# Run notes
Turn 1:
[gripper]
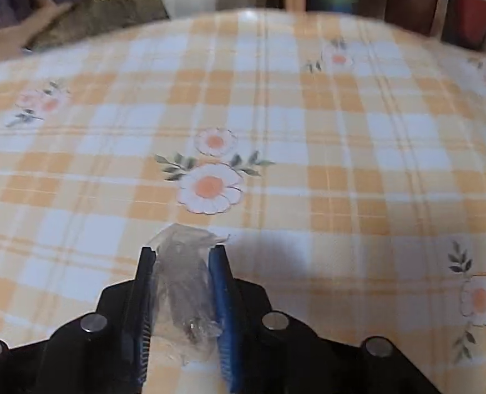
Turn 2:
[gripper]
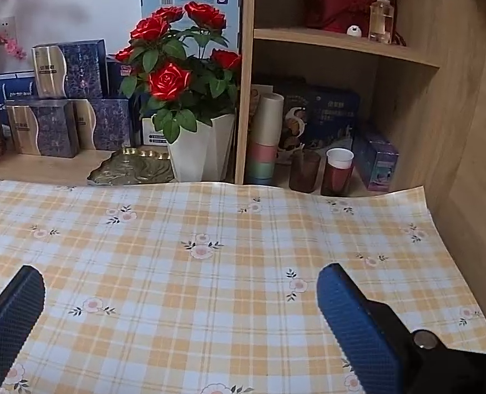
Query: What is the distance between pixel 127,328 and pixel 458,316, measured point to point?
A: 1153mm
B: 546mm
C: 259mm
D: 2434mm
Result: B
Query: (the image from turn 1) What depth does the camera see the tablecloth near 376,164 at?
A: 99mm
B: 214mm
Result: B
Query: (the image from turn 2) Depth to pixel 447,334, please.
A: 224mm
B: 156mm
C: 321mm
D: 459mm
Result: D
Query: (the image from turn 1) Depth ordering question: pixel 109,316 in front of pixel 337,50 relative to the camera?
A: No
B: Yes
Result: B
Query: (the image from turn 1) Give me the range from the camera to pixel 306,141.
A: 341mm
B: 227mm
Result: B
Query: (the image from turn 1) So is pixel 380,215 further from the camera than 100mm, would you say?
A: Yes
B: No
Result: A
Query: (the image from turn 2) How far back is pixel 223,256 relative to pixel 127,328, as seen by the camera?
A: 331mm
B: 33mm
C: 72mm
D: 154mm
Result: D
